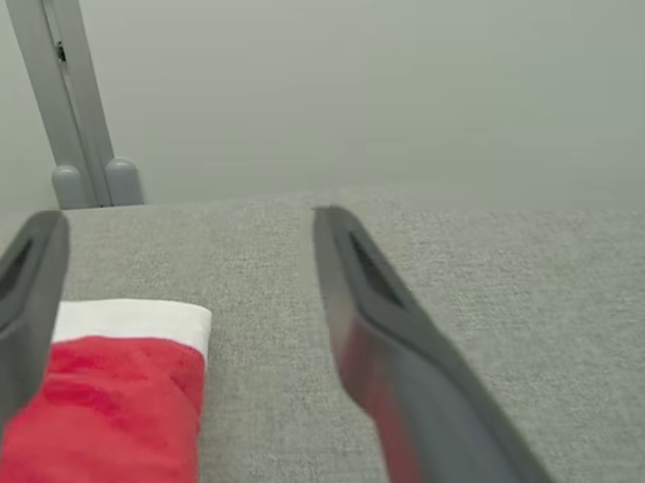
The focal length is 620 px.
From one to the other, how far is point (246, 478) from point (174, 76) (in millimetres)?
526

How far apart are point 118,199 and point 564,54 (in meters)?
0.52

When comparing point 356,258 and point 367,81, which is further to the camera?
point 367,81

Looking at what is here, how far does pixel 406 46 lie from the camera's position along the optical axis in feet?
2.22

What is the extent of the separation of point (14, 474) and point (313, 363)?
0.13 m

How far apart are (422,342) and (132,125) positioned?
0.67m

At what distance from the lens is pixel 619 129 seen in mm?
763

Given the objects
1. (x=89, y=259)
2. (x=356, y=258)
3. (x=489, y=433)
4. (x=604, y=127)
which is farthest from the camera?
(x=604, y=127)

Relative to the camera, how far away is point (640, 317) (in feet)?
1.02

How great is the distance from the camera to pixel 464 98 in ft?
2.36

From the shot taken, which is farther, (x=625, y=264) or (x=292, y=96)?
(x=292, y=96)

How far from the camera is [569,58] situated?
2.322 ft

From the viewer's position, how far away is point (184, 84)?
2.209 ft

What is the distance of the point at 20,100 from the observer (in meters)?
0.66

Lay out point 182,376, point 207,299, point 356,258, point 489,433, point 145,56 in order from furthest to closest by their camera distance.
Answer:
point 145,56, point 207,299, point 182,376, point 356,258, point 489,433

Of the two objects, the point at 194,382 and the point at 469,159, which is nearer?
the point at 194,382

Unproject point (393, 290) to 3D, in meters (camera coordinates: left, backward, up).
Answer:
(-0.010, -0.095, -0.007)

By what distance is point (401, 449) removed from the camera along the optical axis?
0.08 m

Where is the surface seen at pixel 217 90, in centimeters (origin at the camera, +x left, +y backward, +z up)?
(11.5, -68.3, 16.9)

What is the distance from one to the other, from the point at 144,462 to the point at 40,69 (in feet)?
1.91

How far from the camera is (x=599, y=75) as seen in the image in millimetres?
722

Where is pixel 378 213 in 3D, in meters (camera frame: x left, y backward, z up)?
(-0.032, -0.392, 0.017)

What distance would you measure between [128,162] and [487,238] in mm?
491
